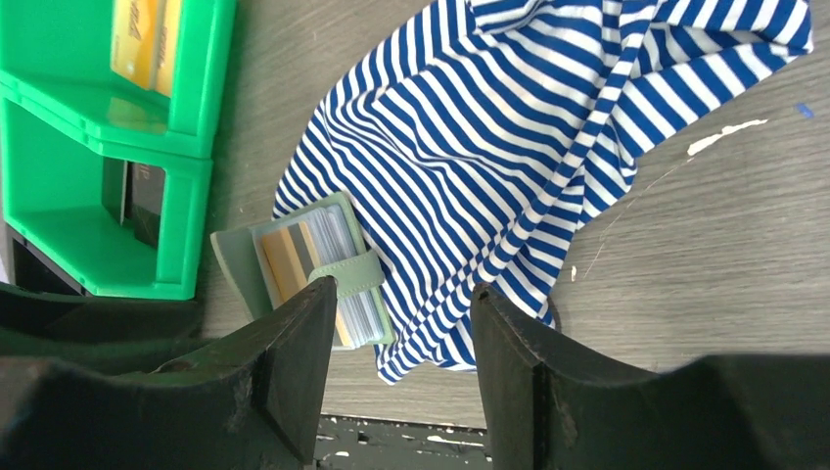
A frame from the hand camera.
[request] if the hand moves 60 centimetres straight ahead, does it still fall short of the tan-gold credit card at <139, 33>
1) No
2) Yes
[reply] 1
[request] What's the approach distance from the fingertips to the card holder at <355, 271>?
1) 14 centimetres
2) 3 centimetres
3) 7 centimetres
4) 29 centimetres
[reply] 3
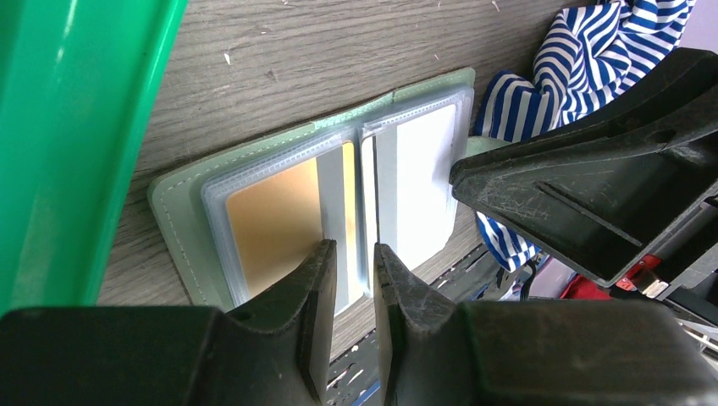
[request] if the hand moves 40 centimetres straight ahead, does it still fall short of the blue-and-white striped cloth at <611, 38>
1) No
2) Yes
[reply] 1
